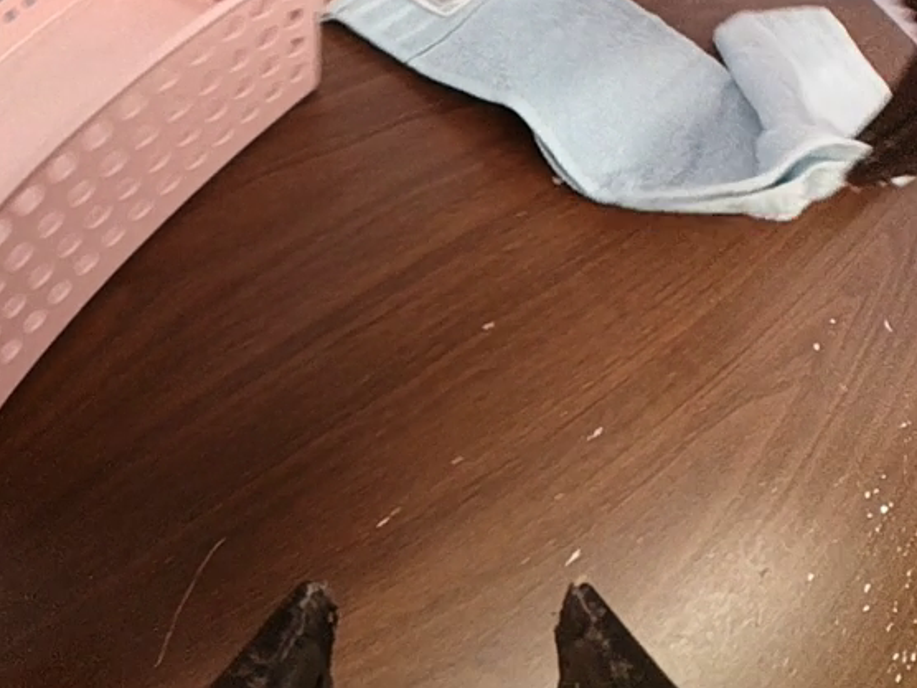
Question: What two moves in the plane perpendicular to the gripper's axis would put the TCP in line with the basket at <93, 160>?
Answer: It's 11.3 centimeters to the left and 7.3 centimeters up in the gripper's frame.

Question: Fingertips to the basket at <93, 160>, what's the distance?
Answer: My estimate: 16.5 centimeters.

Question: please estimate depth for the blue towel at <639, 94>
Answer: Roughly 25.9 centimeters from the viewpoint.

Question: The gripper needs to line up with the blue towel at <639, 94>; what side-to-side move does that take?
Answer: 10.2 centimeters to the right or so.

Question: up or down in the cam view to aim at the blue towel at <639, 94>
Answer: Should be up.

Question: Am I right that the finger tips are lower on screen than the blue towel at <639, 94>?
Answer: Yes.

